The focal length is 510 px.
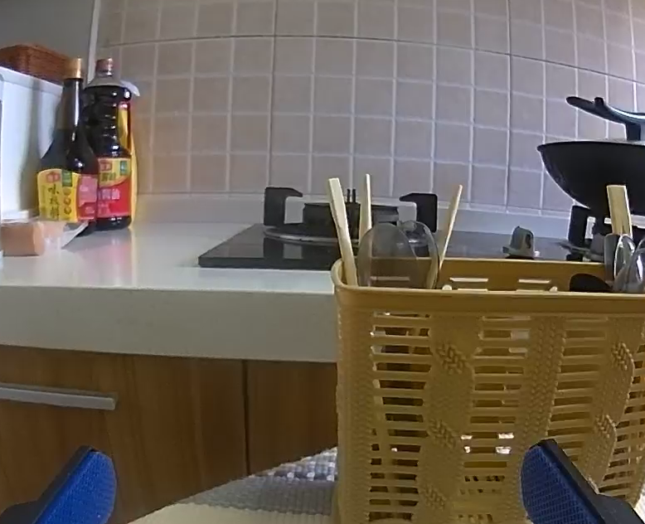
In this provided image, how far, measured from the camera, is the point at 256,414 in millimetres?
366

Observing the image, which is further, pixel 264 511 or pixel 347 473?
pixel 264 511

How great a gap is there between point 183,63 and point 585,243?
0.76 metres

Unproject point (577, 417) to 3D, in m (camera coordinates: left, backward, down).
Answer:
(-0.124, -0.216, 0.073)

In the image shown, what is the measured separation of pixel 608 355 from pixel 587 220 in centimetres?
54.0

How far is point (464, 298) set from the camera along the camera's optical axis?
0.21m

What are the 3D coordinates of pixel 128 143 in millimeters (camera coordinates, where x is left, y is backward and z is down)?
(327, -806, -205)

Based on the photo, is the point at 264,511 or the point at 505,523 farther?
the point at 264,511

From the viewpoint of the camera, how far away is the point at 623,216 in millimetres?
268

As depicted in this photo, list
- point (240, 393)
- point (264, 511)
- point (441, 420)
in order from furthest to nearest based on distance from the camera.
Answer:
point (240, 393) → point (264, 511) → point (441, 420)

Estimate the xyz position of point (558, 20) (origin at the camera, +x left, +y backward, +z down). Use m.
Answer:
(-0.476, -0.878, -0.503)

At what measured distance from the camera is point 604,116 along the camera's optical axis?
61.8cm

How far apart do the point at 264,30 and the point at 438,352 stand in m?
0.84

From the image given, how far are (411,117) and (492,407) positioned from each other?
0.78 meters

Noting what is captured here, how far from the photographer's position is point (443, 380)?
0.706ft

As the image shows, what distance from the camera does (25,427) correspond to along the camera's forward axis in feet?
1.23

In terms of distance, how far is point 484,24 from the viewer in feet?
2.90

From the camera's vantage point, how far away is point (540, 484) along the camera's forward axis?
0.297 feet

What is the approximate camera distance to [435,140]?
91.9cm

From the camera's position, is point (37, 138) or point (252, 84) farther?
point (252, 84)

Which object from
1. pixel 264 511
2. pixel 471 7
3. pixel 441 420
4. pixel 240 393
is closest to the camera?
pixel 441 420

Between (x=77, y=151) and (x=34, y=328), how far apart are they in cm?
41.9

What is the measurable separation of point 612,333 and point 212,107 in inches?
33.17
